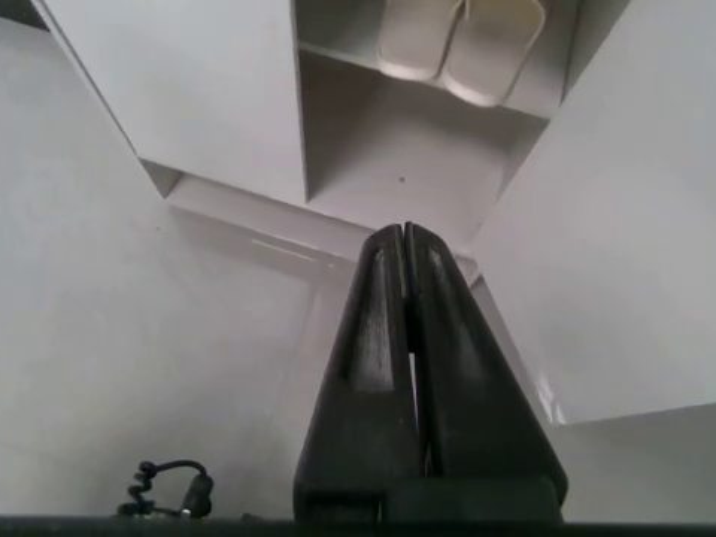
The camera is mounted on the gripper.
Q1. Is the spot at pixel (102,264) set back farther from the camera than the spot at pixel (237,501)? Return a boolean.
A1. true

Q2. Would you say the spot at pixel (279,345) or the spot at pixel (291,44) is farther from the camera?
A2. the spot at pixel (279,345)

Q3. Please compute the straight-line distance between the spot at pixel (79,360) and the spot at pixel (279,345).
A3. 0.307 metres

